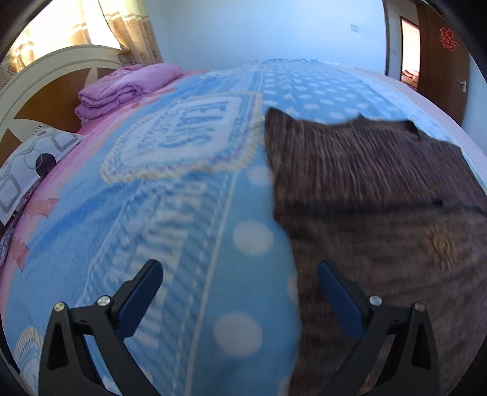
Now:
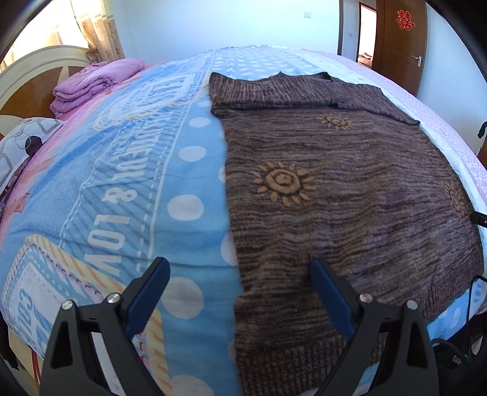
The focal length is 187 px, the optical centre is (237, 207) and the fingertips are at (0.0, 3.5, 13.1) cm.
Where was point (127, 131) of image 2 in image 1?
[136, 207]
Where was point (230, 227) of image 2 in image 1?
out of view
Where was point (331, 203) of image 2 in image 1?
out of view
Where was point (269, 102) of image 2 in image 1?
[367, 201]
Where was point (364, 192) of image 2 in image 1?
out of view
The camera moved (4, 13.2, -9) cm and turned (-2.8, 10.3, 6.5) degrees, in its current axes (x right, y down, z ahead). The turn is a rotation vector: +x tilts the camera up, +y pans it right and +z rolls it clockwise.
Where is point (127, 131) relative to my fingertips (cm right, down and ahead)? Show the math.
Same point in image 1: (136, 207)
Lens distortion: too large to triangulate
Depth ≈ 24.7 cm
Right of the camera ≈ -17.9 cm
Down from the camera ≈ -12.5 cm
From the fingertips = (right, down, depth) − fingertips = (-17.9, -12.5, 24.7) − (0.0, 3.5, 13.1) = (-17.9, -16.0, 11.6) cm
Between the fingers? no
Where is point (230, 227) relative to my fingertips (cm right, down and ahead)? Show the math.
Same point in image 1: out of view, so can't triangulate
Depth ≈ 13.7 cm
Right of the camera = (x − centre x) × depth / focal length = (230 − 237) × 13.7 / 187 = -0.5 cm
Down from the camera = (y − centre y) × depth / focal length = (227 − 207) × 13.7 / 187 = 1.5 cm
From the fingertips = (right, down, depth) − fingertips = (-0.5, 1.5, 13.7) − (0.0, 3.5, 13.1) = (-0.5, -2.0, 0.6) cm
Between the fingers? maybe
